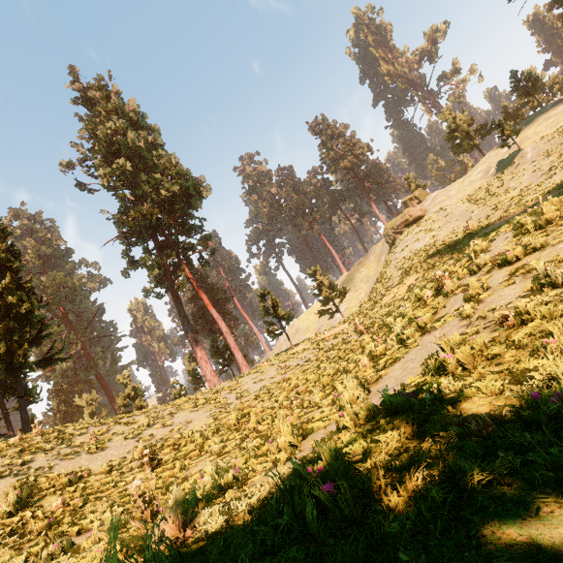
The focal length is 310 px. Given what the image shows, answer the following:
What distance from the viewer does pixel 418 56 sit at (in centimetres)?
7721

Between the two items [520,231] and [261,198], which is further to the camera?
[261,198]

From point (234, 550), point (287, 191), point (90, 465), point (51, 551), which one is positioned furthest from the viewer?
point (287, 191)

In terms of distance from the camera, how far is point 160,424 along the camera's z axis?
13834 mm

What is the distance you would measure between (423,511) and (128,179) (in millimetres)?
36464

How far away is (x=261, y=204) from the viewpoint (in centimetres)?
7501

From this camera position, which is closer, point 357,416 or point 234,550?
point 234,550

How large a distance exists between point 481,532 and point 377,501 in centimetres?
70

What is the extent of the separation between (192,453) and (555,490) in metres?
10.3

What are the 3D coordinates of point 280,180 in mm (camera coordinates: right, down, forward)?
(-283, -23971, 74779)

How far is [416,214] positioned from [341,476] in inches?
1585

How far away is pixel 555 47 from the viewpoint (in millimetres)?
78358

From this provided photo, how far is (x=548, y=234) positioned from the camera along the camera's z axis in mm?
7938

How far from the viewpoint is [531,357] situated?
3798mm

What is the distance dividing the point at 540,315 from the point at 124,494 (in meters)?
10.6

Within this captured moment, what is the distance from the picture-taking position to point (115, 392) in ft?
238

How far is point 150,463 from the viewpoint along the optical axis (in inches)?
382

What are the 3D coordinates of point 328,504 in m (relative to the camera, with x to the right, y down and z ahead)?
(0.33, 1.56, 2.12)

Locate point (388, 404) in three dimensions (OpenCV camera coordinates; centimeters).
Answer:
(139, 161, 404)

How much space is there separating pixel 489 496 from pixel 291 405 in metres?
9.42

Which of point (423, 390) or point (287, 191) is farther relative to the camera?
point (287, 191)

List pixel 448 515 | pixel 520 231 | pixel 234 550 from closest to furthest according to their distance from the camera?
pixel 448 515 → pixel 234 550 → pixel 520 231

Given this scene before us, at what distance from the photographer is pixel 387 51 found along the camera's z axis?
79.6 meters
